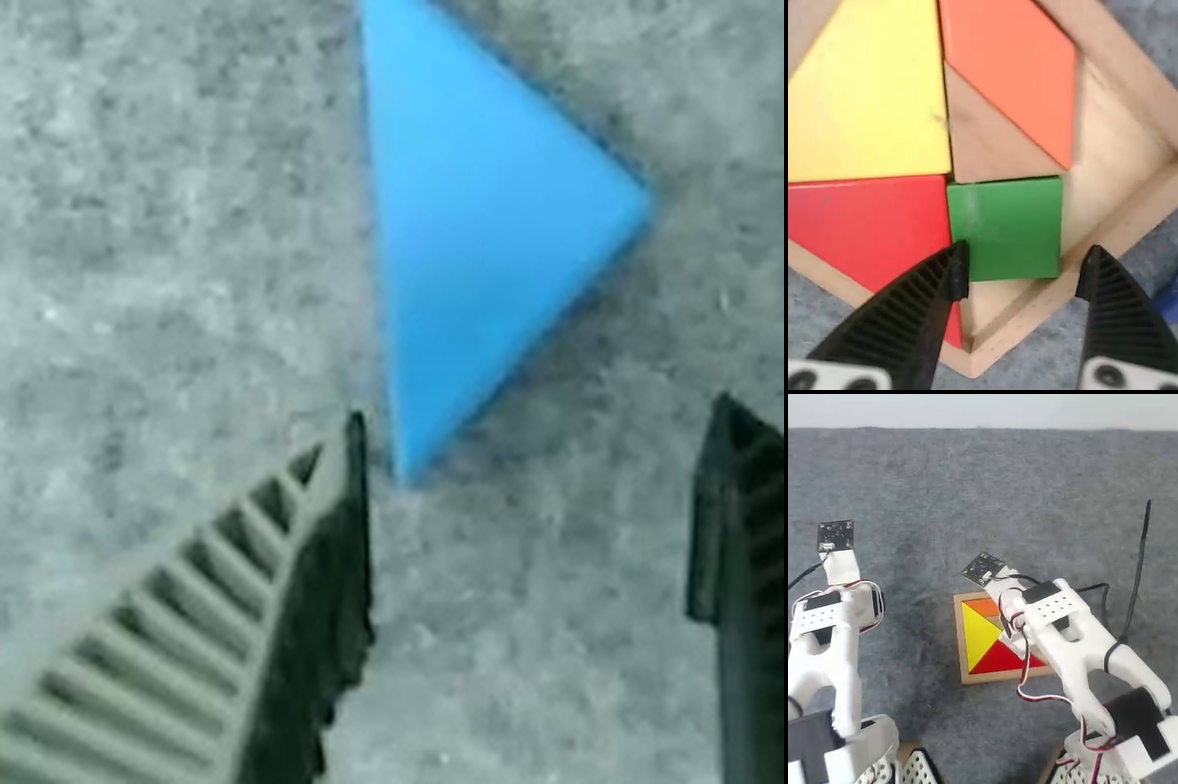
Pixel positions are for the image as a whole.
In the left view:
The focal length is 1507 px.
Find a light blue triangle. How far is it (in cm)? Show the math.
Location: (473, 204)
Opposite edges: (374, 216), (649, 194)
Apparent size = √((649 - 374)² + (216 - 194)²) = 276 px
Physical size ≈ 2.3 cm
Depth = focal length × physical size / apparent size = 1507 × 2.3 / 276 = 12.6 cm
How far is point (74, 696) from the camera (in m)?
0.09
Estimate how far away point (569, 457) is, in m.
0.14
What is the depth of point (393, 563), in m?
0.14
